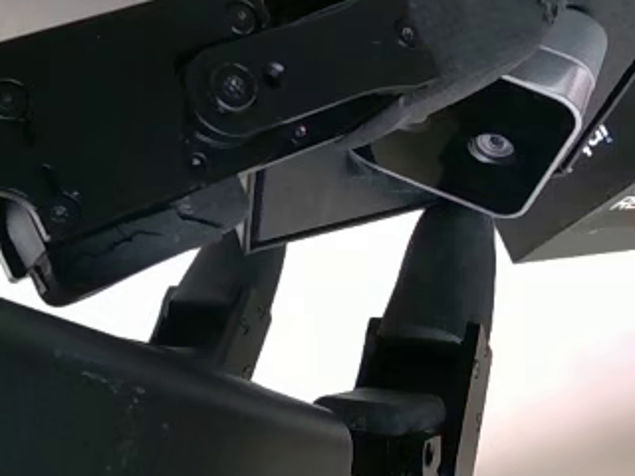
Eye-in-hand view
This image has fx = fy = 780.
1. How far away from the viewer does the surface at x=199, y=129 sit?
88mm
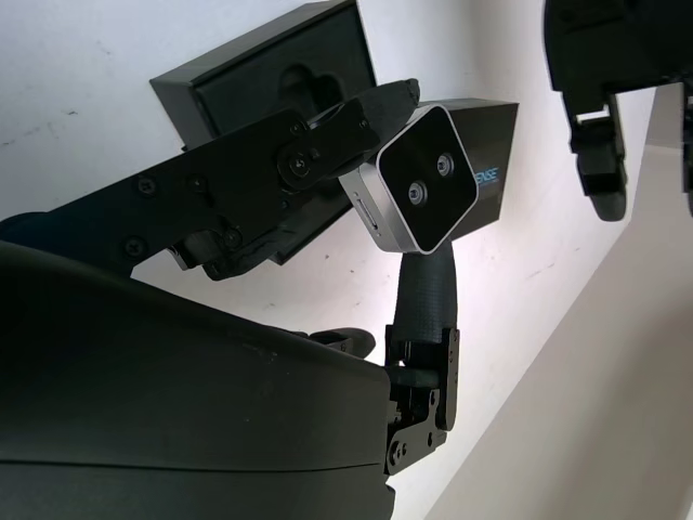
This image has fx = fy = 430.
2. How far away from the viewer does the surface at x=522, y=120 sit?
398mm
